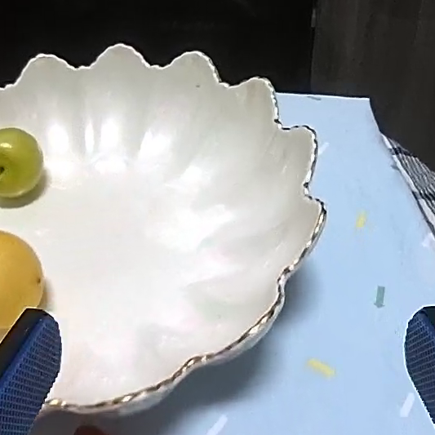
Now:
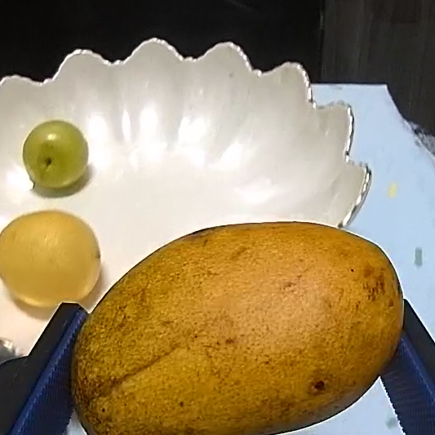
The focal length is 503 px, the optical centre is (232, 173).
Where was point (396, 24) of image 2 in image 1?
[391, 25]
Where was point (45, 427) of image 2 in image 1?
on the gripper
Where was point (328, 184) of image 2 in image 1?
[283, 218]
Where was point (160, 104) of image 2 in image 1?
[122, 115]
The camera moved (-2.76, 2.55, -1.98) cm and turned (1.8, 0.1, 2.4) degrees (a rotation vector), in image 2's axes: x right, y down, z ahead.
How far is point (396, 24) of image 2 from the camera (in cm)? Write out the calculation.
In image 1: (391, 25)
Lens distortion: too large to triangulate
Depth ≈ 75.6 cm
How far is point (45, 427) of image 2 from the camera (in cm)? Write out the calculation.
In image 1: it moves with the camera, so can't triangulate
Depth ≈ 8.2 cm
